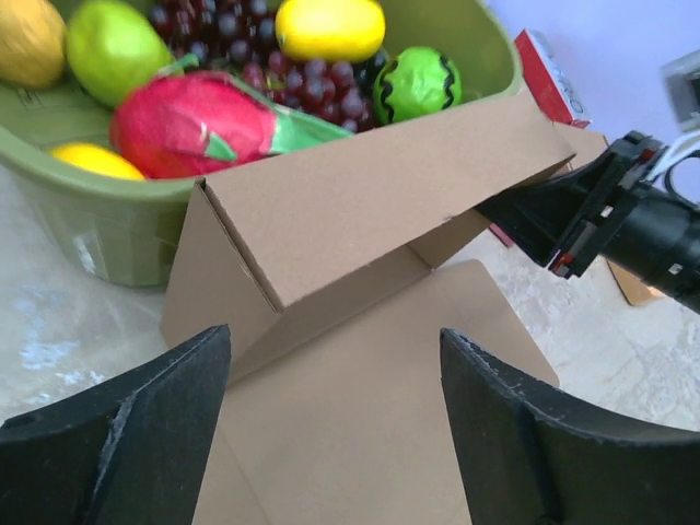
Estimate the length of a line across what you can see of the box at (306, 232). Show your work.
Physical size ≈ 28.7 cm
Edge pixels: (164, 310), (536, 107)
Size in pixels = √((536 - 164)² + (310 - 107)²) = 424 px
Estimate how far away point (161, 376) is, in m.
0.097
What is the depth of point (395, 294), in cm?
41.1
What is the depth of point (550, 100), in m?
0.657
